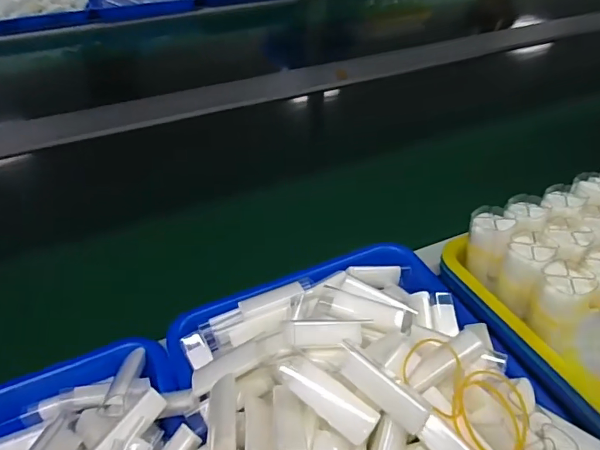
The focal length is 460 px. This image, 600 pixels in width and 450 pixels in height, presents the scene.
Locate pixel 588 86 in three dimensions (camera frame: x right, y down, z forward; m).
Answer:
(0.968, -0.463, 1.553)

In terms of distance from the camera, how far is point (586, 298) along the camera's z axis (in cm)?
33.9

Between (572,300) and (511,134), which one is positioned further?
(511,134)

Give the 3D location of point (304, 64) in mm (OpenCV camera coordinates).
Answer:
(13, -463, 1322)

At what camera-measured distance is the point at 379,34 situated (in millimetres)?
1406

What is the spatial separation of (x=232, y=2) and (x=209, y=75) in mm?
401

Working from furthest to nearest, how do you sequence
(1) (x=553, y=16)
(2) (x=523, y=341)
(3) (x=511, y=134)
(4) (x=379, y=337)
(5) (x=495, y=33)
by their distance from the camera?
(5) (x=495, y=33), (1) (x=553, y=16), (3) (x=511, y=134), (2) (x=523, y=341), (4) (x=379, y=337)

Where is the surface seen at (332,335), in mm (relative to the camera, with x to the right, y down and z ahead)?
(22, 75, 311)

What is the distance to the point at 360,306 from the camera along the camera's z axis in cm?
35.5

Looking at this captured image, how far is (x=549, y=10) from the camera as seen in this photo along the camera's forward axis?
194.9 centimetres

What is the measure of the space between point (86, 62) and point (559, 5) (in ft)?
6.043

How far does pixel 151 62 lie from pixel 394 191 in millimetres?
1068

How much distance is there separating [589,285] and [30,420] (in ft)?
1.420

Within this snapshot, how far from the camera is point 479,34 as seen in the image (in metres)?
2.143

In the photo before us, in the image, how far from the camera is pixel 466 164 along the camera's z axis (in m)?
0.763

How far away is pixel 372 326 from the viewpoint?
34.3cm

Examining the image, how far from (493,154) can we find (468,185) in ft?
0.204

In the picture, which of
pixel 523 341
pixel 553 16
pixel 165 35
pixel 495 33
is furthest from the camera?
pixel 495 33

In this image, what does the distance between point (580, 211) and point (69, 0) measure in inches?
43.49

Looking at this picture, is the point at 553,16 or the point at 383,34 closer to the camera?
the point at 383,34

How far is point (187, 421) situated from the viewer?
311 millimetres

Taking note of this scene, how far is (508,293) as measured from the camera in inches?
15.77

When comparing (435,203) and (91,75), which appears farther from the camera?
(91,75)
